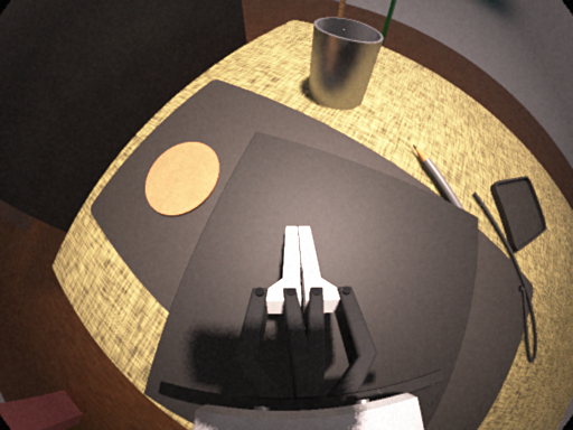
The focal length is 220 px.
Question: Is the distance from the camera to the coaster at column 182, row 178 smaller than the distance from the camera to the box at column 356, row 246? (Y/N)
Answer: N

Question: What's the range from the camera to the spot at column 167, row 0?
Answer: approximately 236 mm

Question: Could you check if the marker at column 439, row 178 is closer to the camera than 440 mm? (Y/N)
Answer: Y

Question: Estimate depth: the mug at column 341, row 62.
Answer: approximately 190 mm

